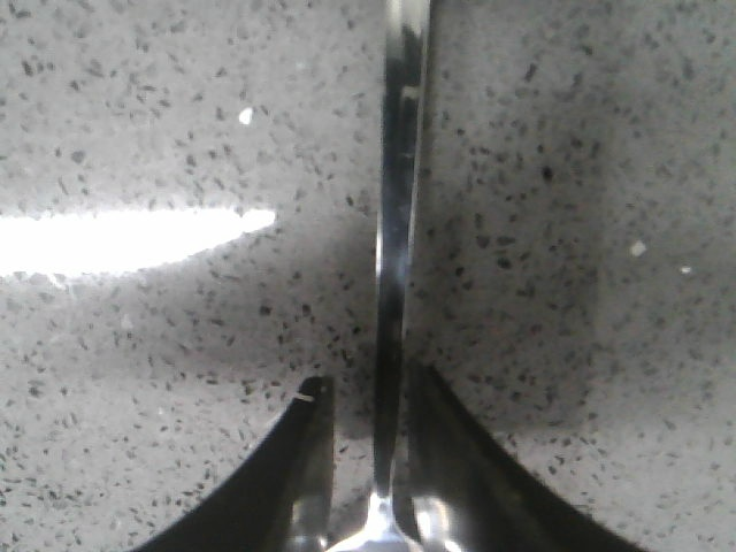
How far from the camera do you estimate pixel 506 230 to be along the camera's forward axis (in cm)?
12.2

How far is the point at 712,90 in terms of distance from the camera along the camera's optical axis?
116 millimetres

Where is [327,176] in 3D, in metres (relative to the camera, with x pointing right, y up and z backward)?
(-0.008, 0.018, -0.117)

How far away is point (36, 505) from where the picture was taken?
136mm

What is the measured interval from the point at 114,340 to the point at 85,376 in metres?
0.011

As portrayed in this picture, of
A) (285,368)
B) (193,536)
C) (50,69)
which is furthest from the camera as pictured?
(285,368)

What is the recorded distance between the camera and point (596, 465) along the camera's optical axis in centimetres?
14.1

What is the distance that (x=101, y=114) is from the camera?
0.111 meters

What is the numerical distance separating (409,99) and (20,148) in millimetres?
77

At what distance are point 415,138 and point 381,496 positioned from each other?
8.4cm

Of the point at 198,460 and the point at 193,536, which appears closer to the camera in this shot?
the point at 193,536

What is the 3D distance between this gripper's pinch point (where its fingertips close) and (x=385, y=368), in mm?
15

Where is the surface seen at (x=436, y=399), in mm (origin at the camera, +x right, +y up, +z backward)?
(13, -24, -99)

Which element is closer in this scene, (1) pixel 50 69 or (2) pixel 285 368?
(1) pixel 50 69

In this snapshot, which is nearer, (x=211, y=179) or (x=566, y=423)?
(x=211, y=179)

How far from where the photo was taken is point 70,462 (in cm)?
13.3

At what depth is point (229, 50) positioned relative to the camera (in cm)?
10.9

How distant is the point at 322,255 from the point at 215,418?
0.046 meters

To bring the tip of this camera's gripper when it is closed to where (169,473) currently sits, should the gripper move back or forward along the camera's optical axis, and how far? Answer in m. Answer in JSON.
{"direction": "forward", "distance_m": 0.019}

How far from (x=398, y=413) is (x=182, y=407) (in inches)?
1.96

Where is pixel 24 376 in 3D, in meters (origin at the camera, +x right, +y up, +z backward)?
(-0.075, -0.025, -0.126)

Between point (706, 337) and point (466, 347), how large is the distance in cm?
5.6

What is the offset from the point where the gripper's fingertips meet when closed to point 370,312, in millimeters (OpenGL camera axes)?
(-2, 21, -9)

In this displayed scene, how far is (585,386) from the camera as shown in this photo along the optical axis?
13.4 cm

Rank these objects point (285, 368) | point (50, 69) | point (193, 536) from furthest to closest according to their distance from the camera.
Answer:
point (285, 368)
point (50, 69)
point (193, 536)

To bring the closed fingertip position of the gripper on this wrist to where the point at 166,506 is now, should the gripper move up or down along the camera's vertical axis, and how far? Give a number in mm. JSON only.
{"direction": "down", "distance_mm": 27}

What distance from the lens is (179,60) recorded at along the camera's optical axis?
0.109m
